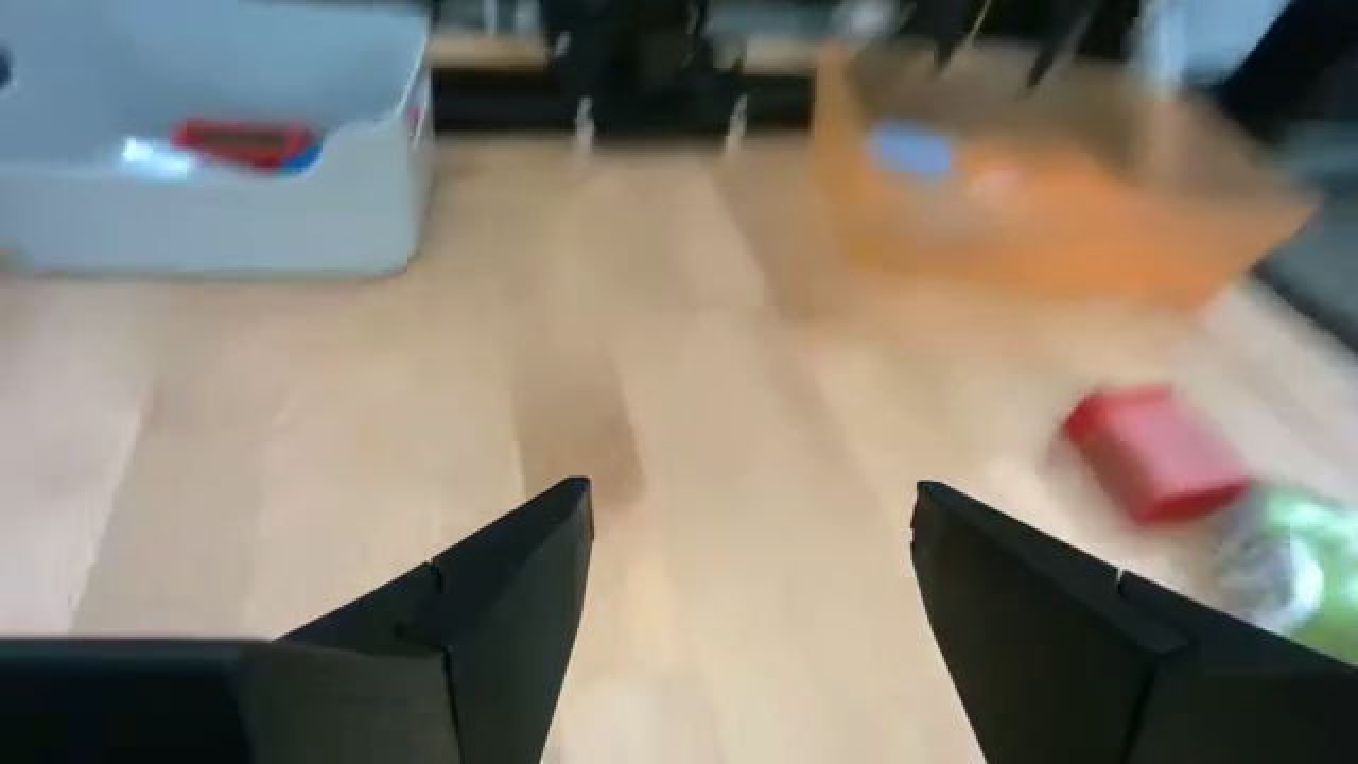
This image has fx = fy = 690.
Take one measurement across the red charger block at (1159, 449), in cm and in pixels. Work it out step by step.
Actual size ≈ 5.2 cm
Edges: (1112, 497), (1193, 416)
Size in the image = √((1193 − 1112)² + (497 − 416)²) = 115 px
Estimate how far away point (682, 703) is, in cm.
21.9
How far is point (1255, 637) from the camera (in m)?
0.061
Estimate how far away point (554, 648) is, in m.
0.086
